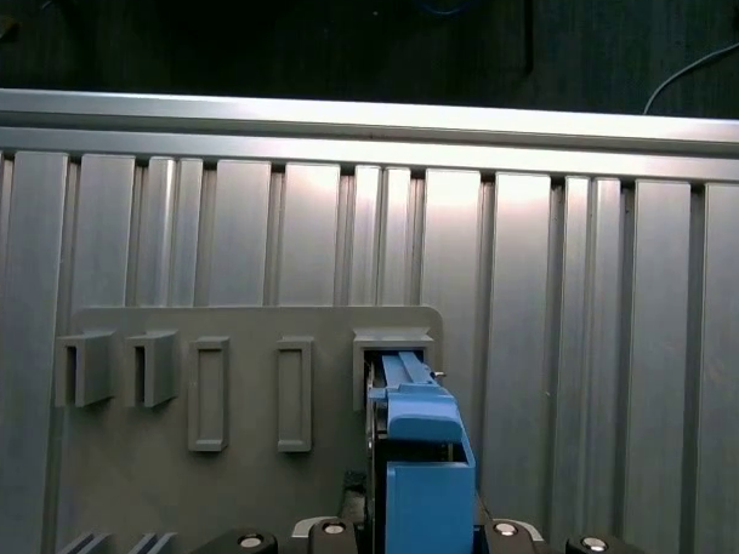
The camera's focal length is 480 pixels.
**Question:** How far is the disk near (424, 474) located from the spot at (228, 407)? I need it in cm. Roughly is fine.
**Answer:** Close to 18 cm.

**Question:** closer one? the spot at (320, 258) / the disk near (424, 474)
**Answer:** The disk near (424, 474), by the look of it.

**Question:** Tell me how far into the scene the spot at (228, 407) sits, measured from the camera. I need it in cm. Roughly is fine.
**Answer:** I'd estimate 26 cm.

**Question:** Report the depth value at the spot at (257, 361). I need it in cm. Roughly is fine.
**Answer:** Approximately 26 cm.

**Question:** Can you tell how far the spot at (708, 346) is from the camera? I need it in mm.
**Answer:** Approximately 265 mm.

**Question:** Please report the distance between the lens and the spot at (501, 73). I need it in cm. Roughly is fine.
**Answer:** About 111 cm from the camera.

